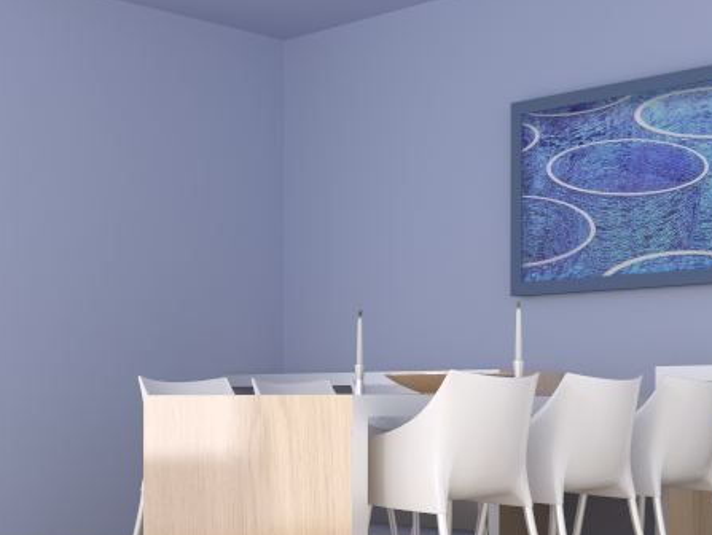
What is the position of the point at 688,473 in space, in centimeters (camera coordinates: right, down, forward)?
(121, 75, 519)

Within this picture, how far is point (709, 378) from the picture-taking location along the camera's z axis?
5.52m

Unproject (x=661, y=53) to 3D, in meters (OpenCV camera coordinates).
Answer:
(1.31, -0.91, 6.32)

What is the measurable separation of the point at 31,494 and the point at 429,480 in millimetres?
2930

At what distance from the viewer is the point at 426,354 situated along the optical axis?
7095 millimetres

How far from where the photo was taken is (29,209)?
6630 mm

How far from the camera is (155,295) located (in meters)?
7.15

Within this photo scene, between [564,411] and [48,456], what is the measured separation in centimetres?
294

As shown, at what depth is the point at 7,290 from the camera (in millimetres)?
6506

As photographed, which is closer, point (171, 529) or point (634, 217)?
point (171, 529)

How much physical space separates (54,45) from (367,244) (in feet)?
6.15

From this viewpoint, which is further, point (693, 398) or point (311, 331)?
point (311, 331)

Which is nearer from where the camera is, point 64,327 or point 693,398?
point 693,398

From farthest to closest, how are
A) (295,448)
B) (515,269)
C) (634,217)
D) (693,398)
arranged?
(515,269) > (634,217) > (693,398) > (295,448)

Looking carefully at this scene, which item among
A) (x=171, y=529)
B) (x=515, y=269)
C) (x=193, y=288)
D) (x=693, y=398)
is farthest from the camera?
(x=193, y=288)

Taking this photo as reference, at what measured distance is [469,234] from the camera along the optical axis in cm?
697

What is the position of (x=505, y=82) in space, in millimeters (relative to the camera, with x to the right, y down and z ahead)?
(702, -871, 6887)

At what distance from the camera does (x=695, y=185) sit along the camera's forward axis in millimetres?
6080

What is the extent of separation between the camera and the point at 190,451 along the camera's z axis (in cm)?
472

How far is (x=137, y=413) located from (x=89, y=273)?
749 mm

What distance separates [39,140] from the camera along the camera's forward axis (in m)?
6.70

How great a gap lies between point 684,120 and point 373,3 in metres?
1.85

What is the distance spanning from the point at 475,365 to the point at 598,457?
7.16ft
